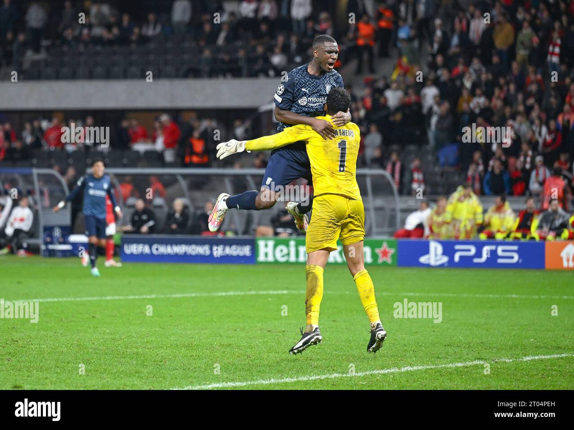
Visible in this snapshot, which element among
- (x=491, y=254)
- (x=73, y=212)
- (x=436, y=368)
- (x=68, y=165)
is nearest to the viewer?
(x=436, y=368)

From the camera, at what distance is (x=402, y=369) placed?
24.3 feet

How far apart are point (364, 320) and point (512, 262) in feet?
30.1

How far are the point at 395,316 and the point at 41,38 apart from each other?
25.0 m

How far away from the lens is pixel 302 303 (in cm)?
1282

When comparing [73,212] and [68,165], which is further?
[68,165]

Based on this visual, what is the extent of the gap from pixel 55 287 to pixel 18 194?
9.48 metres

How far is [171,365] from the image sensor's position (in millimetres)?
7529

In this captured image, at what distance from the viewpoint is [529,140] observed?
69.7ft

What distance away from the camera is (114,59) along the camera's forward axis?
29987 millimetres

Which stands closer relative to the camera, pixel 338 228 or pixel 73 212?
pixel 338 228

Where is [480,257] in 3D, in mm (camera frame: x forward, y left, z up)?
(19509, -4158, -916)

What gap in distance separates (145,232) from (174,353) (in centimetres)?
1448

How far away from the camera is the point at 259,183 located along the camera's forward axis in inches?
848

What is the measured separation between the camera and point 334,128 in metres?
7.92

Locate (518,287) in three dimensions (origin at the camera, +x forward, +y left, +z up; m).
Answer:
(15.27, -3.91, -1.22)

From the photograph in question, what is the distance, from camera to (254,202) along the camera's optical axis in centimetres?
862

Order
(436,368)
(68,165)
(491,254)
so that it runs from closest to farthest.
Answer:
1. (436,368)
2. (491,254)
3. (68,165)

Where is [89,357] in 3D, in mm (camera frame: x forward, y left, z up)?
(7914, 1724, -1250)

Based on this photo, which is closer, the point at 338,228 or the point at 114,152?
the point at 338,228

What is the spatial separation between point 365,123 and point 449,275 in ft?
26.1

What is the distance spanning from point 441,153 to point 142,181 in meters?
7.54

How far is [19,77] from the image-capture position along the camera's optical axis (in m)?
31.4
